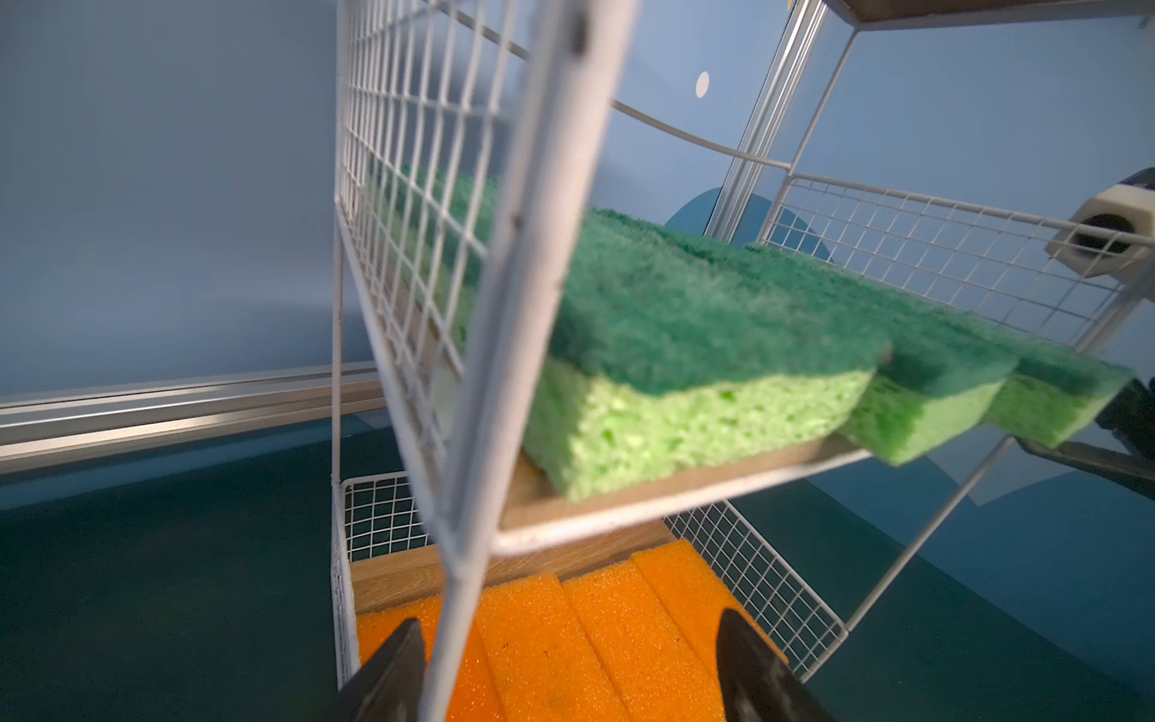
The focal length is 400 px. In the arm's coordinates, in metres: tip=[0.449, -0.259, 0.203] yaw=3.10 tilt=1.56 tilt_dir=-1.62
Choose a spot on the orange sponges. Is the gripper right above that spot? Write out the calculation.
Orange sponges: pixel (592, 624)
Going straight down, the gripper lands at: (571, 608)
Error right in the image ~ 0.066 m
Error up in the image ~ 0.114 m, ignoring height (the point only appears below the landing spot because of the viewpoint)
Image right, in the arm's axes = (cos(yaw), sin(yaw)) = (cos(3.10), sin(3.10)) = (-0.999, 0.042)
Image up, in the arm's axes = (-sin(yaw), cos(yaw)) = (-0.042, -0.999)
Move = error right * image right + error up * image up = 0.066 * (-0.999, 0.042) + 0.114 * (-0.042, -0.999) = (-0.071, -0.111) m
Goal = tip + move = (0.449, -0.259) + (-0.071, -0.111) = (0.378, -0.370) m
Length of the move = sqrt((-0.071)**2 + (-0.111)**2) = 0.132 m
Lined up (within 0.02 m)? 0.132 >= 0.02, so no
